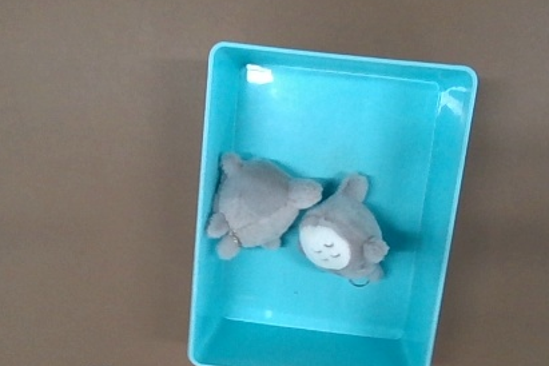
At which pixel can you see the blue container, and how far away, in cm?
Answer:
(444, 214), 50 centimetres
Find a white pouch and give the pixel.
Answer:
No white pouch in this image
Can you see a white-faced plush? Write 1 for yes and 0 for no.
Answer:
1
